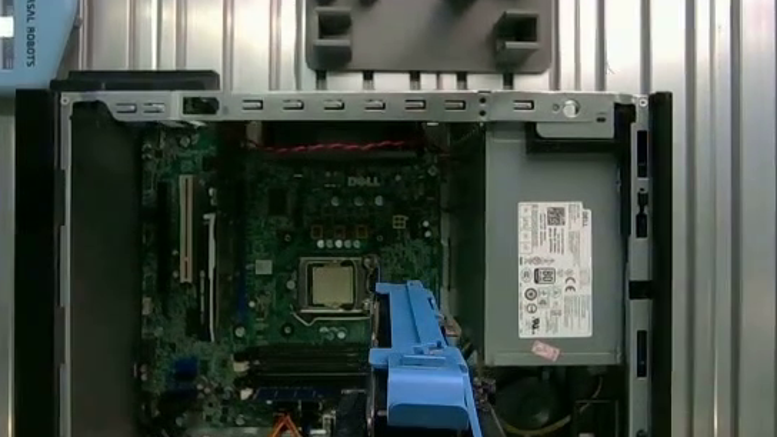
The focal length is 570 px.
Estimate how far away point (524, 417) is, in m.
0.467
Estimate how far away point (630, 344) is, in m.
0.314
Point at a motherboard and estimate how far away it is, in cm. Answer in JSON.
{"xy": [272, 242], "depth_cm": 46.1}
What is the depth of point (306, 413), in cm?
44.4
